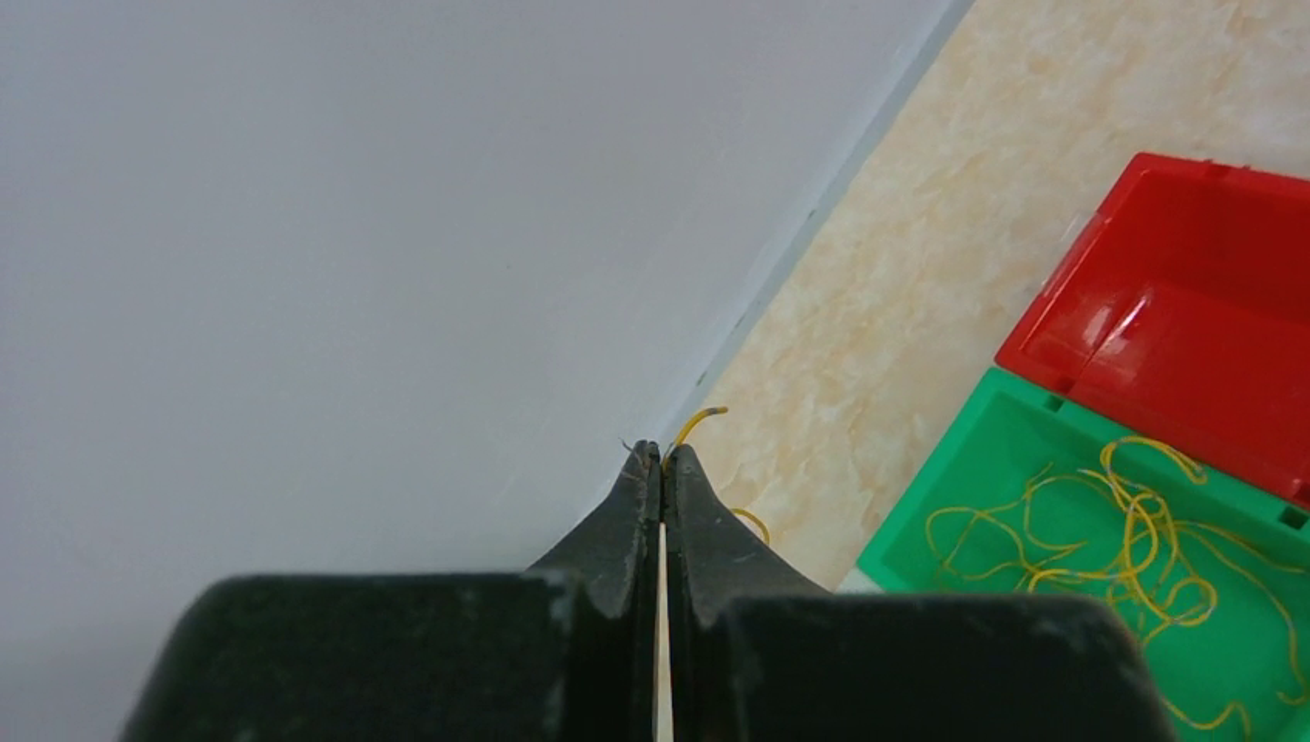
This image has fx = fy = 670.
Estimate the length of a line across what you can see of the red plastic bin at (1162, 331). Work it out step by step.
Actual size ≈ 12.0 cm
Edges: (1150, 437), (1270, 174)
Apparent size = √((1270 - 1150)² + (437 - 174)²) = 289 px
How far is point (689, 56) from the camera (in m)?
0.441
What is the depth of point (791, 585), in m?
0.072
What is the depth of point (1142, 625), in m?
0.304
